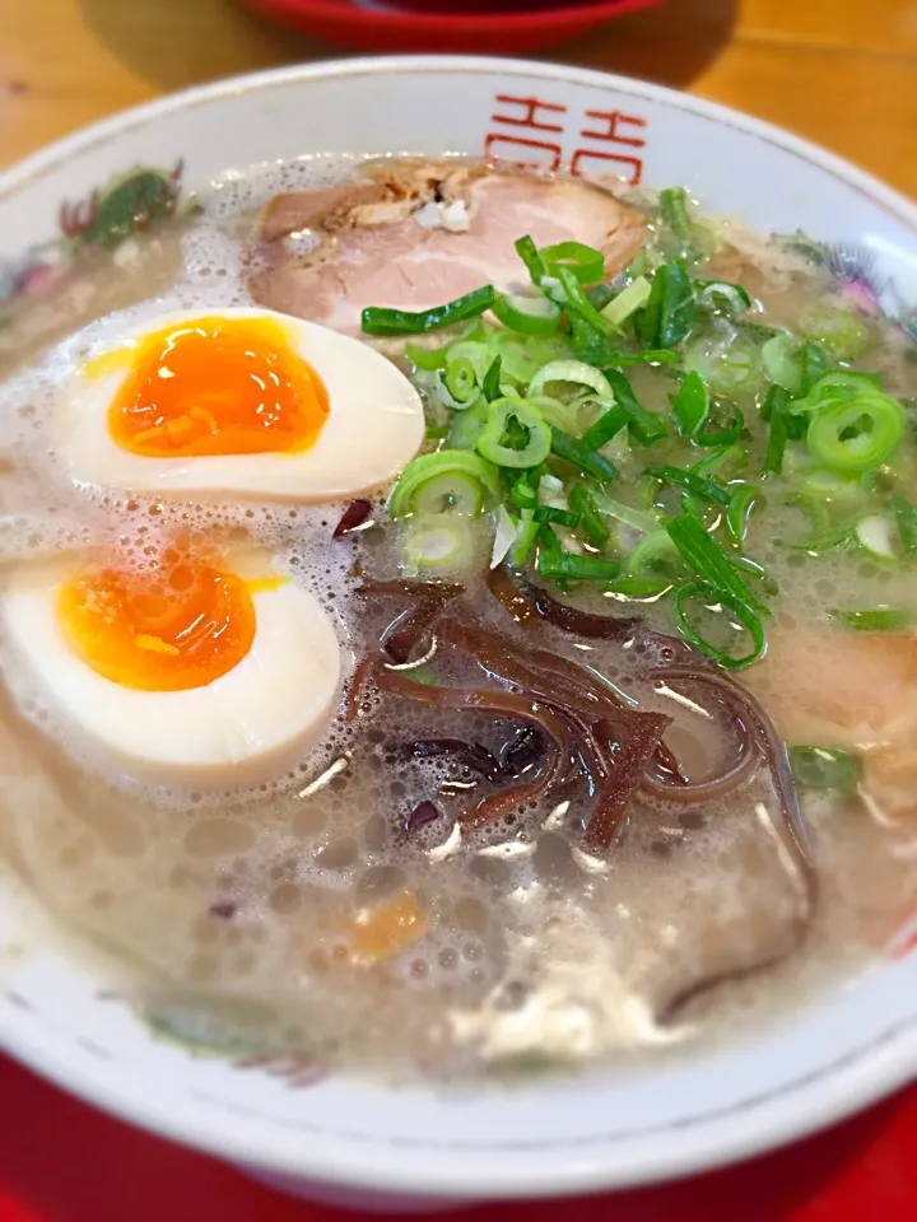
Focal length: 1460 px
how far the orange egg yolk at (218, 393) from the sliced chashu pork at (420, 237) 58 mm
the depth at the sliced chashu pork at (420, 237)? 255 mm
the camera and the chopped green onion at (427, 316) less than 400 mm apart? Yes
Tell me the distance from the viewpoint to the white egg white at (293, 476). 214 mm
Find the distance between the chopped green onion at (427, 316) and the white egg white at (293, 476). 41 mm
